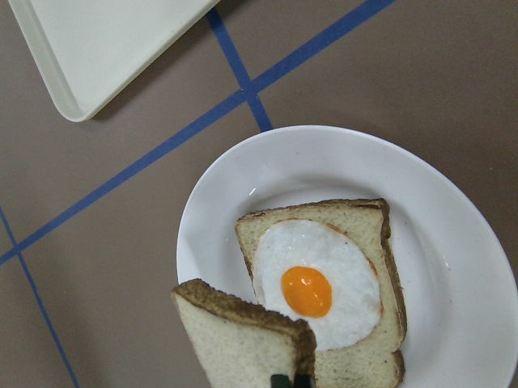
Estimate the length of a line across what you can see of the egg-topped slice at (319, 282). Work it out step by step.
True size ≈ 9.2 cm
Edges: (262, 236), (374, 326)
Size in the image = √((374 - 262)² + (326 - 236)²) = 144 px
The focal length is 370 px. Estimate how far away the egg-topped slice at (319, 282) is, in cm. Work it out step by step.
Distance = focal length · true size / size in the image = 370 · 9.2 / 144 = 23.6 cm
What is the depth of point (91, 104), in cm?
35.6
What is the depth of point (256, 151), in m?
0.243
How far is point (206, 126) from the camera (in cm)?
29.9
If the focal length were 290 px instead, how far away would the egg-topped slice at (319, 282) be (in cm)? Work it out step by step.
Distance = focal length · true size / size in the image = 290 · 9.2 / 144 = 18.5 cm
